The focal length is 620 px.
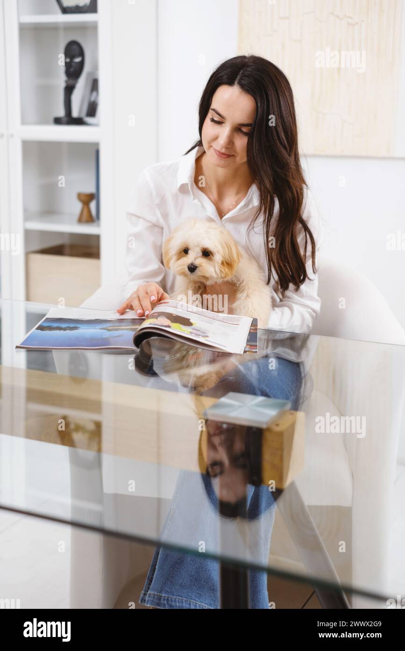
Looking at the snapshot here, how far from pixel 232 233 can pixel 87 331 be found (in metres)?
0.60

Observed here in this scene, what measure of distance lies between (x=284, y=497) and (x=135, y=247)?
3.72 feet

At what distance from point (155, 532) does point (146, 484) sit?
136 millimetres

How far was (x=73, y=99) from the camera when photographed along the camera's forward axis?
2689mm

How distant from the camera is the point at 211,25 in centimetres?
242

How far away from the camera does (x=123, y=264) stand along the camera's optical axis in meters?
2.68

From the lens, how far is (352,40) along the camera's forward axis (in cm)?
219

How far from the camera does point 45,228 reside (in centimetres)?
284

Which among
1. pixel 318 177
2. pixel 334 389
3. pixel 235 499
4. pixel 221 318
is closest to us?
pixel 235 499

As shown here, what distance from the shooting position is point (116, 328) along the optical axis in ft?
4.31

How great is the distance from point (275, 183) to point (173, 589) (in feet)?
3.34

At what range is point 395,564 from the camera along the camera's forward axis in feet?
5.86

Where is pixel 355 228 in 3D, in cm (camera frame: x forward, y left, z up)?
(236, -58, 37)

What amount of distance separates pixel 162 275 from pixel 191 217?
201 mm

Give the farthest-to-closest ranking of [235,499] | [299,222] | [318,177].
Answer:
1. [318,177]
2. [299,222]
3. [235,499]

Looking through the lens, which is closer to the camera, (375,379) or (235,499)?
(235,499)

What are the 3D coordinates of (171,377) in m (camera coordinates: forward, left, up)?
(1.08, 0.05, -0.09)

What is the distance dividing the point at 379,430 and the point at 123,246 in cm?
180

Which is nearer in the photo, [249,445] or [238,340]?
[249,445]

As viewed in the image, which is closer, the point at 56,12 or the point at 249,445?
the point at 249,445

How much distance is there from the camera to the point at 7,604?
1.55m

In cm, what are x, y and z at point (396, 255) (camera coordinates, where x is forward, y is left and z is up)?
(232, -73, 26)

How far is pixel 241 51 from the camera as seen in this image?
2.36 metres
